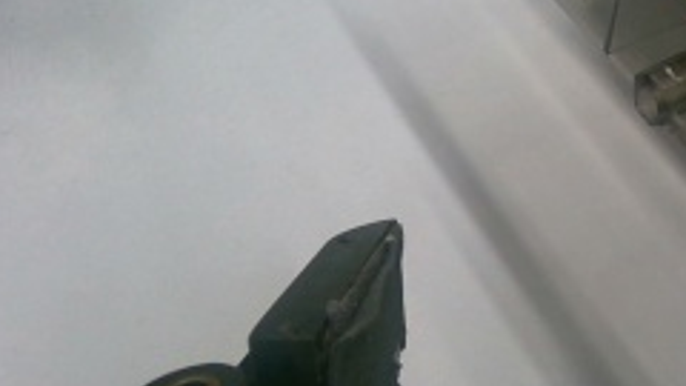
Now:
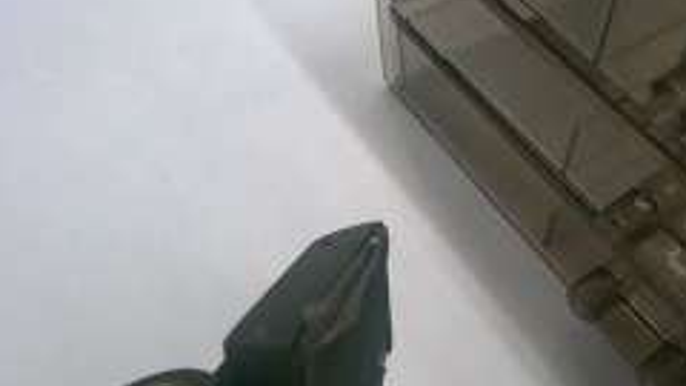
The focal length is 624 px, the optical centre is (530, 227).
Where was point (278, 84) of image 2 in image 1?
[493, 0]
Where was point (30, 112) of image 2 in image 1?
[295, 9]
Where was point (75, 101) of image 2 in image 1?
[330, 3]
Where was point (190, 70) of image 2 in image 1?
out of view
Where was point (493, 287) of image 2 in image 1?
out of view
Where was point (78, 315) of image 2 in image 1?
[351, 163]
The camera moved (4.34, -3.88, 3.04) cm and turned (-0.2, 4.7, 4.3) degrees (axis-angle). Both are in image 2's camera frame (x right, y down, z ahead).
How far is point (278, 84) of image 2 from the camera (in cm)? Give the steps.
Same point in image 1: (493, 0)
Lens distortion: small
Corrected for the turn = (493, 0) rotated by (0.2, -4.7, -4.3) degrees = (424, 1)
Shift in x = 424 − 278 = 146 px
Pixels from centre = 424 − 530 = -106 px
Depth = (focal length × move right − pixels from centre × move ahead) ÷ shift = (624 × 4.34 − (-106) × 3.04) ÷ 146 = (2708.16 − (-322.24)) ÷ 146 = 3030.4 ÷ 146 = 20.8 cm
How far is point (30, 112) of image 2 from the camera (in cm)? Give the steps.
Same point in image 1: (295, 9)
Lens distortion: small
Corrected for the turn = (295, 9) rotated by (0.2, -4.7, -4.3) degrees = (218, 19)
Shift in x = 218 − 30 = 188 px
Pixels from centre = 218 − 530 = -312 px
Depth = (focal length × move right − pixels from centre × move ahead) ÷ shift = (624 × 4.34 − (-312) × 3.04) ÷ 188 = (2708.16 − (-948.48)) ÷ 188 = 3656.64 ÷ 188 = 19.5 cm
